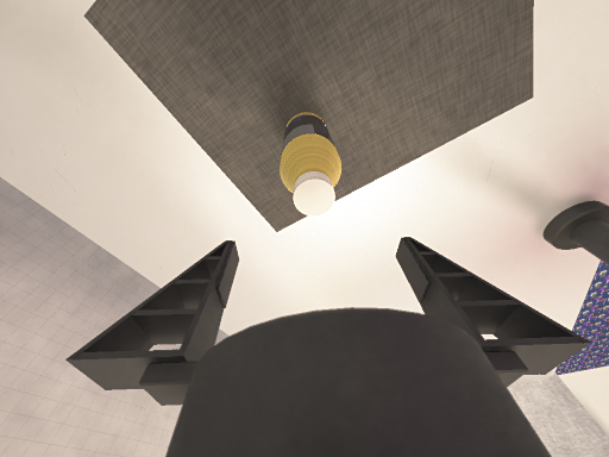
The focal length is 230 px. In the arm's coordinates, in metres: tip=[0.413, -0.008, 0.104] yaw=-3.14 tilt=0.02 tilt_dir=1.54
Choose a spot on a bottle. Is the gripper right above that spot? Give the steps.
Bottle: pixel (309, 161)
Where the gripper would land: (312, 199)
Offset right in the image ~ 0.000 m
Offset up in the image ~ 0.018 m
Image right, in the arm's axes = (cos(yaw), sin(yaw)) = (cos(-3.14), sin(-3.14)) = (-1.000, -0.002)
Image up, in the arm's axes = (-sin(yaw), cos(yaw)) = (0.002, -1.000)
Move = offset right * image right + offset up * image up = 0.000 * (-1.000, -0.002) + 0.018 * (0.002, -1.000) = (0.000, -0.018) m
Goal = tip + move = (0.413, -0.008) + (0.000, -0.018) = (0.413, -0.026) m
Distance to move = sqrt(0.000**2 + (-0.018)**2) = 0.018 m
Lined up (within 0.02 m)? 0.018 < 0.02, so yes
